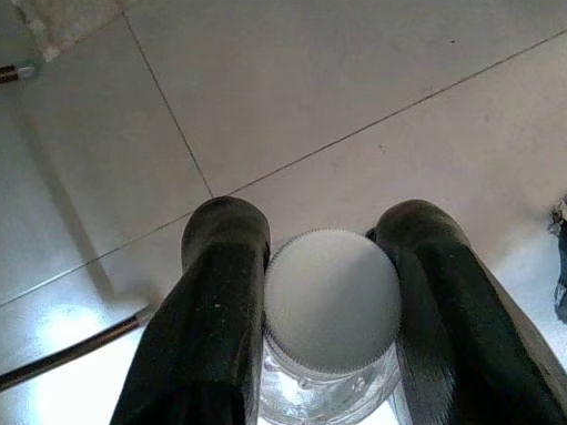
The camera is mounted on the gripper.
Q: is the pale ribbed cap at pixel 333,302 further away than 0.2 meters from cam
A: No
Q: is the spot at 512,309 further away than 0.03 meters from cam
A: Yes
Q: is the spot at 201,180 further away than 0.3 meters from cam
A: Yes
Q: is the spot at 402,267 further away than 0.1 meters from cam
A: No
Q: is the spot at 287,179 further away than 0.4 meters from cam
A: Yes
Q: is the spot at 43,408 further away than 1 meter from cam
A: No
